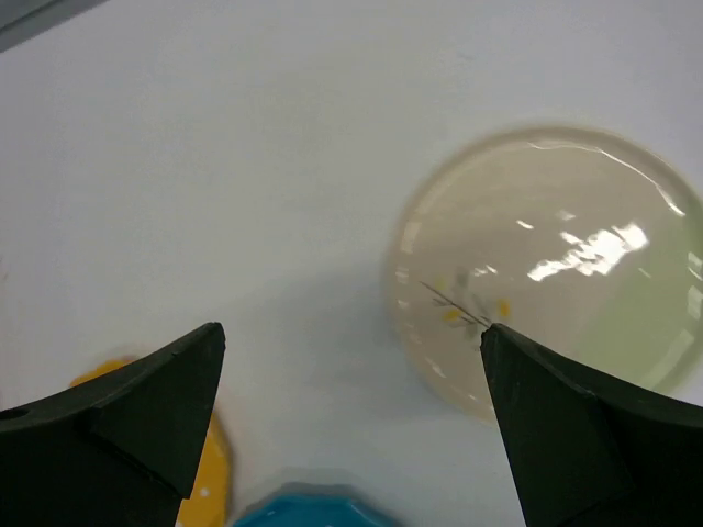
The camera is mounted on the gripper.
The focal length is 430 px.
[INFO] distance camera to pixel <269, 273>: 35.8 cm
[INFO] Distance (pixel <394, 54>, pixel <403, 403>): 26.4 cm
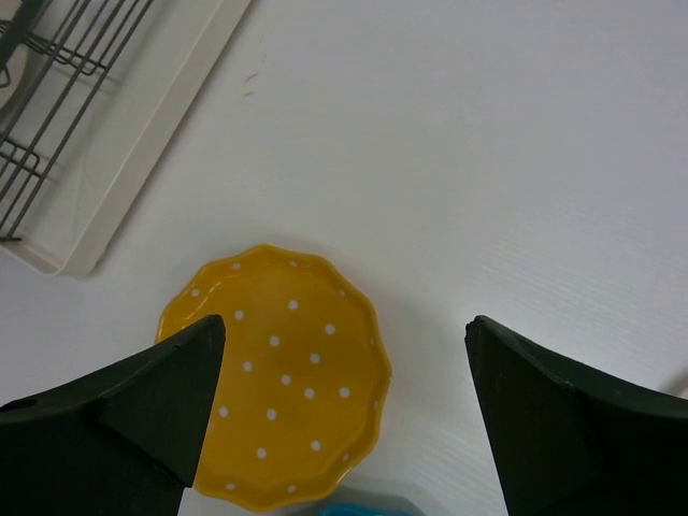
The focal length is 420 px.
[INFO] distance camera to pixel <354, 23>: 38.4 cm
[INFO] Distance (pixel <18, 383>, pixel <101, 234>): 15.7 cm
